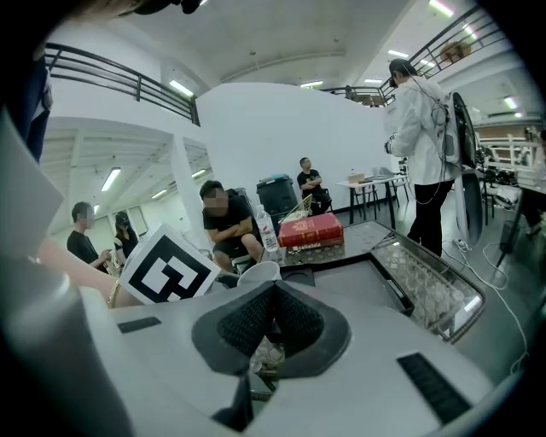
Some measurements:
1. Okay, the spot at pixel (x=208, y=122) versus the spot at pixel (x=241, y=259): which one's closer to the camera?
the spot at pixel (x=241, y=259)
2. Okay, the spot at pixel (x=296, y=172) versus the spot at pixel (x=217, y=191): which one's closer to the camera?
the spot at pixel (x=217, y=191)
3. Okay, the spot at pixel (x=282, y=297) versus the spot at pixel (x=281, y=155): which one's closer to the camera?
the spot at pixel (x=282, y=297)
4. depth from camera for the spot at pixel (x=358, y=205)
7.9 feet
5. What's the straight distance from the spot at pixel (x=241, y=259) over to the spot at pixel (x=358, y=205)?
8.2 feet
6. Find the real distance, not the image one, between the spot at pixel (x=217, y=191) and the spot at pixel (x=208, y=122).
8.9 feet
